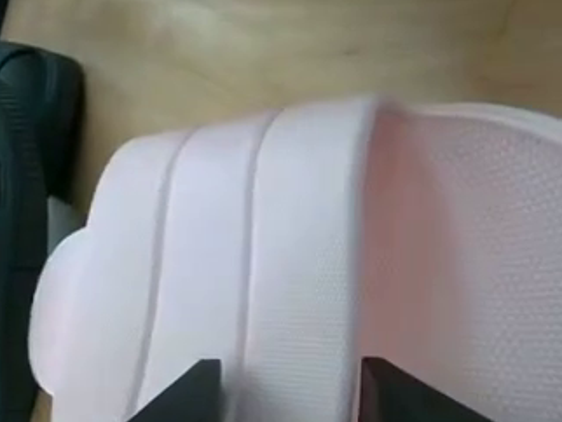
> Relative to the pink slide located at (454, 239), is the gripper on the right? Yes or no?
no
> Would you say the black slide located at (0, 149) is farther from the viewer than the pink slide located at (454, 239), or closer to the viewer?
farther
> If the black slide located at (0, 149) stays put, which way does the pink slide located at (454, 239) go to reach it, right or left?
left
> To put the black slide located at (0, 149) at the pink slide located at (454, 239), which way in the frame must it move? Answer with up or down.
down
